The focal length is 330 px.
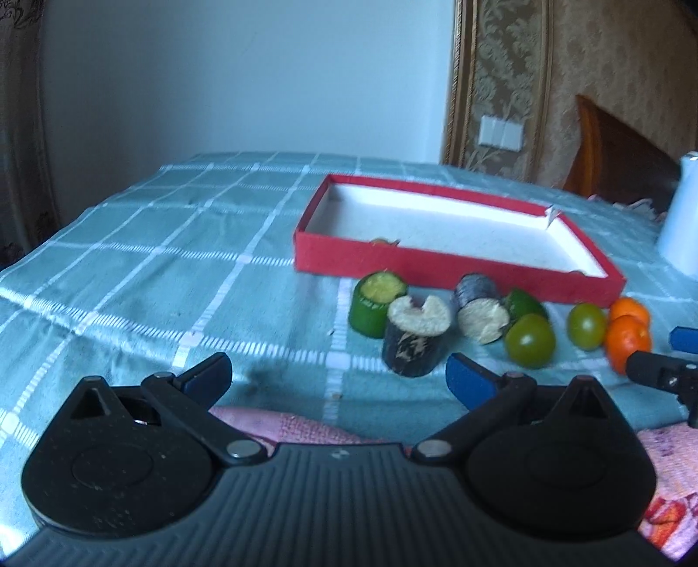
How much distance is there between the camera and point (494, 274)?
0.740 feet

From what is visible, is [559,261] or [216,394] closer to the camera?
[216,394]

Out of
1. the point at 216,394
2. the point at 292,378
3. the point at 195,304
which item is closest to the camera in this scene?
the point at 216,394

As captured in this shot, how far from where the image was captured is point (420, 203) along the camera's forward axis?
38.6cm

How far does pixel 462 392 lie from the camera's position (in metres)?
0.119

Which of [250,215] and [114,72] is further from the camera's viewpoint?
[114,72]

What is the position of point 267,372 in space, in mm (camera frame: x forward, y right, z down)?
(165, -38, 50)

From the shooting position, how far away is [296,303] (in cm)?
21.9

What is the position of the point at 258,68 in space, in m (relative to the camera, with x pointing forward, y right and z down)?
(0.711, -0.213, -0.548)

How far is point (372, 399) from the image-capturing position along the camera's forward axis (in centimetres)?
15.5

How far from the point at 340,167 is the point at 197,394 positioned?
0.520m

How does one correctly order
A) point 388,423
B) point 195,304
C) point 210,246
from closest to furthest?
point 388,423, point 195,304, point 210,246

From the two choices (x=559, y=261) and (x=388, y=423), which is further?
(x=559, y=261)

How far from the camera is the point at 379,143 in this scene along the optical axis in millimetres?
878

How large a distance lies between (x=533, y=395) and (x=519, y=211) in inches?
14.48

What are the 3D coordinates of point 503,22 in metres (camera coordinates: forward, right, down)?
(0.657, 0.492, -0.764)

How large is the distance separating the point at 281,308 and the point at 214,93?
0.776m

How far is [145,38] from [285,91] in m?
0.449

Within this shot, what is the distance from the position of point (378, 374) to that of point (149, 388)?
12.0 centimetres

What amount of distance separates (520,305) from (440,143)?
78.0cm

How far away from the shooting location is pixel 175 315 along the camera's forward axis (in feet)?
0.647

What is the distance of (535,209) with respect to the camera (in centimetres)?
37.7

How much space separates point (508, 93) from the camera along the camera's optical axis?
783mm
